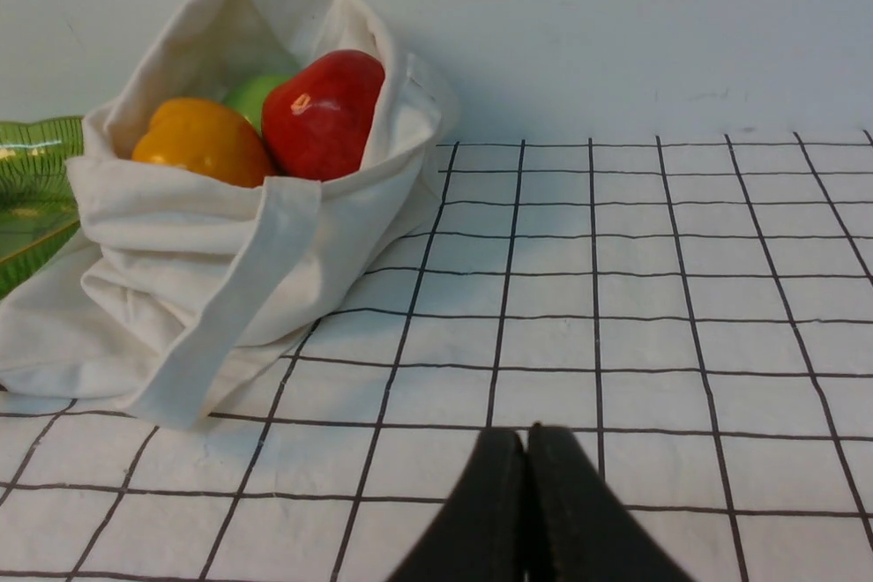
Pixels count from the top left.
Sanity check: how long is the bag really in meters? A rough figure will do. roughly 0.25 metres
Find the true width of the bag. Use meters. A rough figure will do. roughly 0.17 metres
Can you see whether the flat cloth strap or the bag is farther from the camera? the bag
